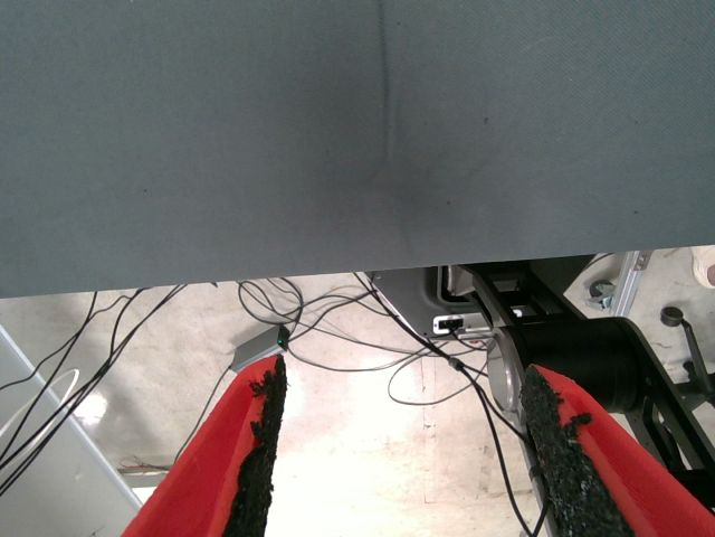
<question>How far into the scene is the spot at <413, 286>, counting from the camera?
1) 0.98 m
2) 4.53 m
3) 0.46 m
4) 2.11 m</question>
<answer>1</answer>
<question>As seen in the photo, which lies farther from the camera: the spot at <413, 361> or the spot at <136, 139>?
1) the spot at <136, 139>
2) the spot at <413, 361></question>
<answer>2</answer>
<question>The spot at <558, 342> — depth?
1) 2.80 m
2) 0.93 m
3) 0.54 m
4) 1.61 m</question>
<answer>3</answer>
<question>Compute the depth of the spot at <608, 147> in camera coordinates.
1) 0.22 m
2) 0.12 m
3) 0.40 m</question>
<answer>1</answer>
